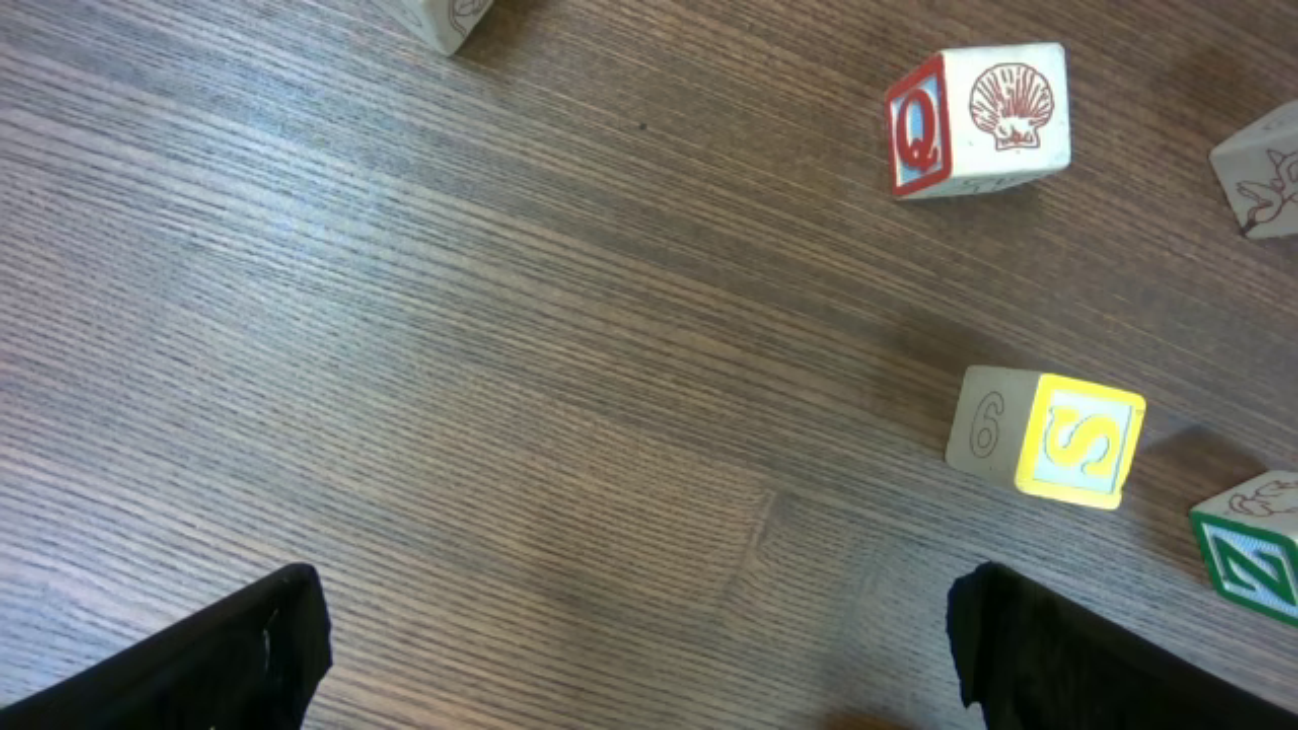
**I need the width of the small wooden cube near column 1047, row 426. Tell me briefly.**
I'd say 29 mm.

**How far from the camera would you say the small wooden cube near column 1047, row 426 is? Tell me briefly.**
157 mm.

